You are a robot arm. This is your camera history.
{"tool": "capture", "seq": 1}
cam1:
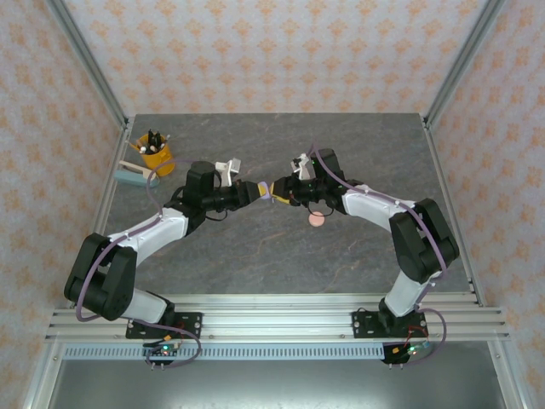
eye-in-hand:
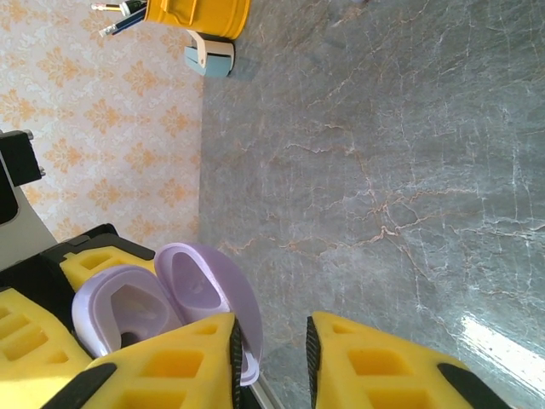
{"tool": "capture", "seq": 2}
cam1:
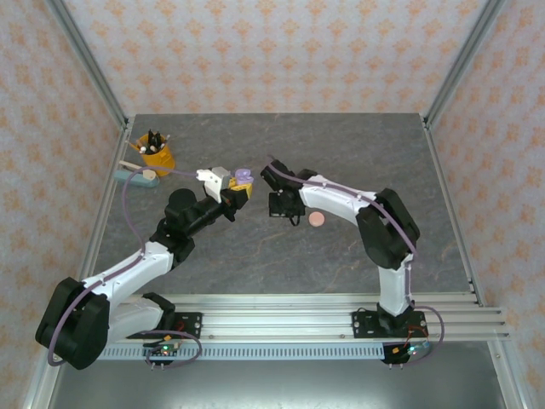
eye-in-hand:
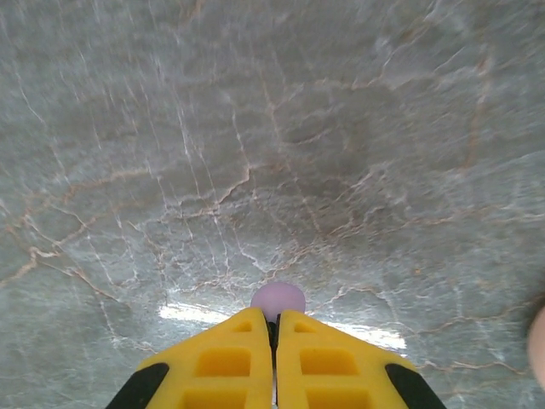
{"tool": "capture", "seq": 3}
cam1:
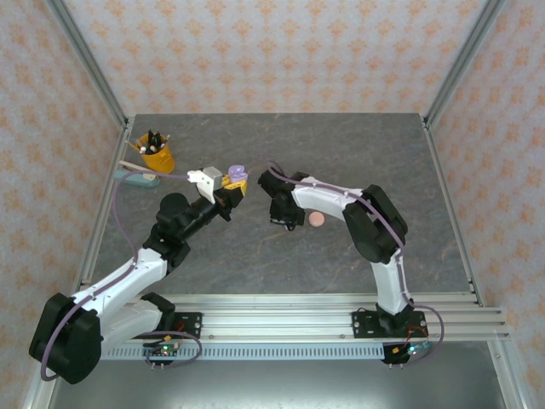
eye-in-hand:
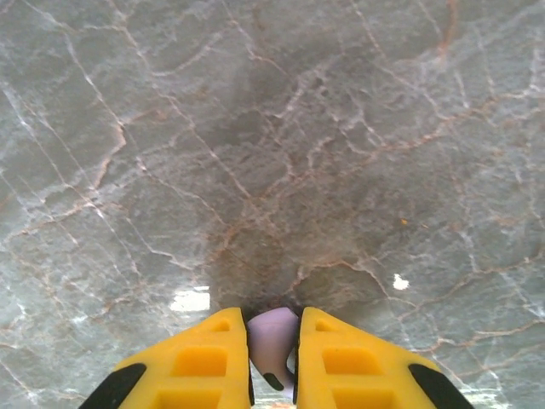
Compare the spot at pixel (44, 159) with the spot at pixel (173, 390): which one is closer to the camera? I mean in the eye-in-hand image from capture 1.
the spot at pixel (173, 390)

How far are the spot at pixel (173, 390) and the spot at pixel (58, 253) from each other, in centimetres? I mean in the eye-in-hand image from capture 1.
~11.5 cm

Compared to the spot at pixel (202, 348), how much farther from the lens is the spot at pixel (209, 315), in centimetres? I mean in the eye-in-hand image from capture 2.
~7.1 cm

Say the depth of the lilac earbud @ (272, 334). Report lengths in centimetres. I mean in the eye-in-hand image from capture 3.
~8.8 cm

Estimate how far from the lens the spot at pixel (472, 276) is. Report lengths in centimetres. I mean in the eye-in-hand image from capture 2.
~12.1 cm

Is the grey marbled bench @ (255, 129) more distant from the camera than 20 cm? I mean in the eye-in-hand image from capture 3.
no

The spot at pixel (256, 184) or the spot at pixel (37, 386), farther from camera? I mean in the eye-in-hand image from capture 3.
the spot at pixel (37, 386)

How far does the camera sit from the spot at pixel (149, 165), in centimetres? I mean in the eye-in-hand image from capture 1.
~64.0 cm

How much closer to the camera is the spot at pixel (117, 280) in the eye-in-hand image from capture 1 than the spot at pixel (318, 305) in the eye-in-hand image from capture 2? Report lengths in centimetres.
4.3 cm

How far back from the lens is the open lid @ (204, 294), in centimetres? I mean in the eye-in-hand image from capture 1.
~10.1 cm

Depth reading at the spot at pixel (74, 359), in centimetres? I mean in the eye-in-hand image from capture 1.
~9.0 cm

